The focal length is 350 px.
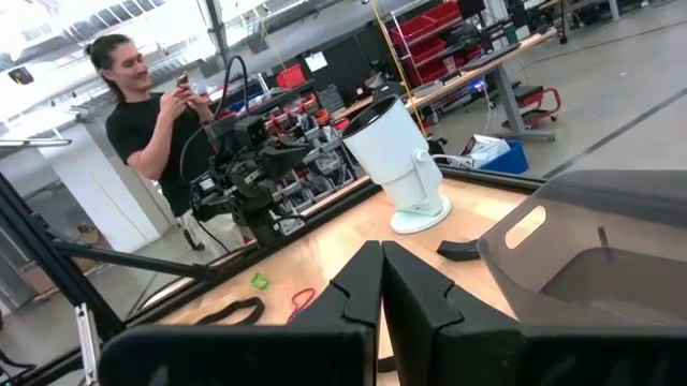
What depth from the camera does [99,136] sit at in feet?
16.125

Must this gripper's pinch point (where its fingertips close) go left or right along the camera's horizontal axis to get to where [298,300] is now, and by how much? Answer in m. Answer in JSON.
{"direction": "left", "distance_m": 0.079}

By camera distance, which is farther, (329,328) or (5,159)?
(5,159)

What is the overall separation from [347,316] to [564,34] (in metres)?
6.800

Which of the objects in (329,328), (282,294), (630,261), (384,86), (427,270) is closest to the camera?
(329,328)

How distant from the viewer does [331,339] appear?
0.035 meters

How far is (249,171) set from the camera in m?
0.605

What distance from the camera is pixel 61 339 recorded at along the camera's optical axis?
10.488ft

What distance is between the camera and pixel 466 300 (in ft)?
0.218

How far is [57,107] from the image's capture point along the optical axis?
4333 millimetres

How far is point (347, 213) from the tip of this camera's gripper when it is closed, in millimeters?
650

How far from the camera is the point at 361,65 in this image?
482.0 centimetres

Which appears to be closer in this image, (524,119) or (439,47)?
(524,119)

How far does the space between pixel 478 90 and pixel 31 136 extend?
593.7 centimetres

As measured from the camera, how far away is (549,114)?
3043 millimetres

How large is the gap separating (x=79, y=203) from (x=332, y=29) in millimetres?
4382

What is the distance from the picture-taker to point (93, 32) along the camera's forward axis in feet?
11.796

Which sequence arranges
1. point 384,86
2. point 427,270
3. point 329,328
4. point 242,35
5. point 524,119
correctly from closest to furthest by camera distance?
point 329,328, point 427,270, point 524,119, point 384,86, point 242,35

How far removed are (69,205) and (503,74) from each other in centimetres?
572.9

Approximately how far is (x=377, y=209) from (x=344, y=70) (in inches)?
174.04

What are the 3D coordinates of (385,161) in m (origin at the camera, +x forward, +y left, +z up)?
(0.500, -0.058, 0.049)

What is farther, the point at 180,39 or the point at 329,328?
the point at 180,39

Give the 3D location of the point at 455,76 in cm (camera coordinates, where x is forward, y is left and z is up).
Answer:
(258.0, -82.3, 88.5)

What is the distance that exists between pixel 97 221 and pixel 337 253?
5.723 m

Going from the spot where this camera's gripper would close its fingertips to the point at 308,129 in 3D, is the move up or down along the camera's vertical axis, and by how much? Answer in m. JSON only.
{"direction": "up", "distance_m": 0.454}

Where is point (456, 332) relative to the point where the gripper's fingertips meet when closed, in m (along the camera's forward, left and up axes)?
(-0.055, -0.007, -0.003)

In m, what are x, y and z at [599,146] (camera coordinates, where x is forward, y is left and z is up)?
(2.244, -1.661, 0.319)
